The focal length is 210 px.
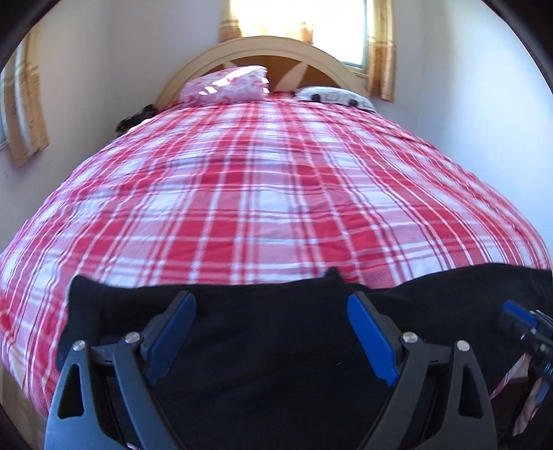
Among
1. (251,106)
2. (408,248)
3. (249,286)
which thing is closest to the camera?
(249,286)

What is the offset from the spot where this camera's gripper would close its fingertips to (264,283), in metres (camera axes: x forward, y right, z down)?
(0.044, -0.005, 0.005)

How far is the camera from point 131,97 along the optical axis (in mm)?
1257

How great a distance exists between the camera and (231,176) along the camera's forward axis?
338 millimetres

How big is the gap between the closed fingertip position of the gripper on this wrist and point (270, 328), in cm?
3.7

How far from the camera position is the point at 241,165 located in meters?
0.37

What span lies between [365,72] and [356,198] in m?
1.88

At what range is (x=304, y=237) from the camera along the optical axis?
0.785ft

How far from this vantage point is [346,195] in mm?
299

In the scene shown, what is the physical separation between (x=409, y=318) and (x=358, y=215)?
0.503 ft

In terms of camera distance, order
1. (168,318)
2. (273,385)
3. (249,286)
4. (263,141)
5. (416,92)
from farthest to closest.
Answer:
(416,92)
(263,141)
(249,286)
(273,385)
(168,318)

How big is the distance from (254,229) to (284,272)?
7.2 cm

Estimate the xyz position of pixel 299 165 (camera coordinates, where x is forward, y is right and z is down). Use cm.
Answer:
(37.9, 5.5, -13.3)

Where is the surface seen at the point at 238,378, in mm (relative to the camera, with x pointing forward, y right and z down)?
(118, -22, 95)

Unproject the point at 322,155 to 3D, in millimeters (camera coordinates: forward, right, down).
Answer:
(423, 112, -172)

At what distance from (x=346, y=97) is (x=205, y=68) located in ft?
3.63

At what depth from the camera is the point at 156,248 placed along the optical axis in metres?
0.22

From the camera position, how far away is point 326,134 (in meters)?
0.57

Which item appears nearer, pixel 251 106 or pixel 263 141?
pixel 263 141

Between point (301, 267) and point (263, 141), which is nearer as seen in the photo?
point (301, 267)

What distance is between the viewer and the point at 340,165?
1.288ft

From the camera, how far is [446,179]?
42.4 cm

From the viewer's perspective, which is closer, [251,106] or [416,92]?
[251,106]

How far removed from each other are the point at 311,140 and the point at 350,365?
0.52 metres

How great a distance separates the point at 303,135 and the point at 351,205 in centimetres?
35.7

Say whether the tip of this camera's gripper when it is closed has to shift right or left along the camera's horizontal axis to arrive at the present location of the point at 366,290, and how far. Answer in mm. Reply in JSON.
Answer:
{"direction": "right", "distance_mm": 82}

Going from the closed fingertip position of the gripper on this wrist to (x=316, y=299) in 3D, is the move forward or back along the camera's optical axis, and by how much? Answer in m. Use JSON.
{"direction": "forward", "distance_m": 0.030}
